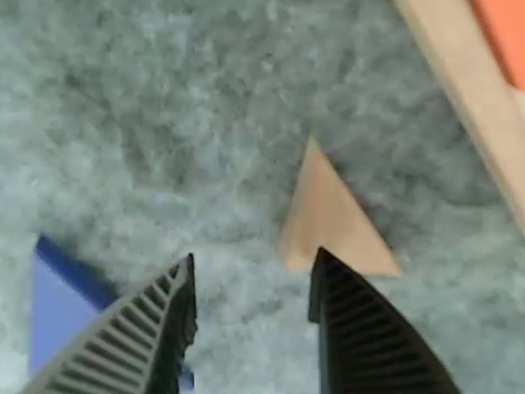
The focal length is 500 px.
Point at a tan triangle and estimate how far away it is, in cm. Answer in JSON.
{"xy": [330, 218], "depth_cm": 13.4}
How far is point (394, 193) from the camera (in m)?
0.134
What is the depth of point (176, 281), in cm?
11.3
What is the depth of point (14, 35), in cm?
11.0
